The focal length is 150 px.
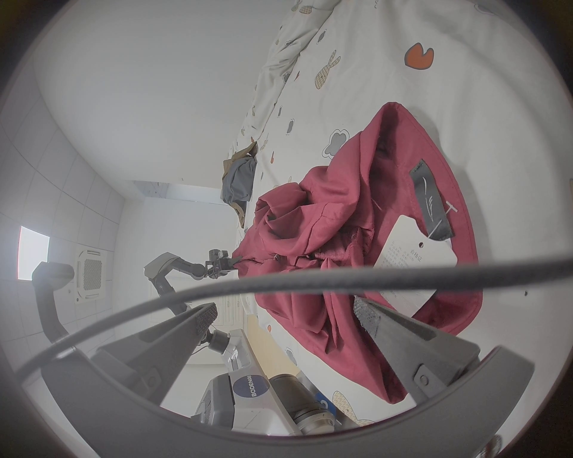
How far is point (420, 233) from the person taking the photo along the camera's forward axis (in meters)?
0.084

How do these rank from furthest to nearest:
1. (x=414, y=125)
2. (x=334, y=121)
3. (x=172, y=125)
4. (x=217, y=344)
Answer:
(x=172, y=125) > (x=217, y=344) > (x=334, y=121) > (x=414, y=125)

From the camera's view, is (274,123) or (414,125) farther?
(274,123)

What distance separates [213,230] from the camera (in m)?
3.177

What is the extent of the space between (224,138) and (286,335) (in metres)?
1.716

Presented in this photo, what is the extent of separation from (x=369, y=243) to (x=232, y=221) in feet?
11.296

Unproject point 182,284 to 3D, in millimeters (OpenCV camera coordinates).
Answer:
(-1948, 1037, 2506)

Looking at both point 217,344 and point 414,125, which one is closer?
point 414,125

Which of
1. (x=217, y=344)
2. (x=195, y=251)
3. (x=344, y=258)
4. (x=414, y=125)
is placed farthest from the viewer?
(x=195, y=251)

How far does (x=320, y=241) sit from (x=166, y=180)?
9.538ft

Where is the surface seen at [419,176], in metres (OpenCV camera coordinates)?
(0.089, -0.036, 0.081)

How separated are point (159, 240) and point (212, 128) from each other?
2717 mm

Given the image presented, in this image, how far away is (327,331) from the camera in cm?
13.5

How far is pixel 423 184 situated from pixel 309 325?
0.150 m

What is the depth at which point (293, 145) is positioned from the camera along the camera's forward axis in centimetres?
32.0

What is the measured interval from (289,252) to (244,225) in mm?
723

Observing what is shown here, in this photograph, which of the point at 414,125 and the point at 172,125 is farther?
the point at 172,125

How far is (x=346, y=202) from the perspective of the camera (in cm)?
12.1

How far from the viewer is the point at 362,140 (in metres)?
0.111

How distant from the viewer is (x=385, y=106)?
0.291 feet

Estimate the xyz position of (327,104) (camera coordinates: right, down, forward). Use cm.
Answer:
(6.6, -19.9, 20.0)

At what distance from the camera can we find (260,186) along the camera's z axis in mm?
582

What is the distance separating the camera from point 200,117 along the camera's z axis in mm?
1093
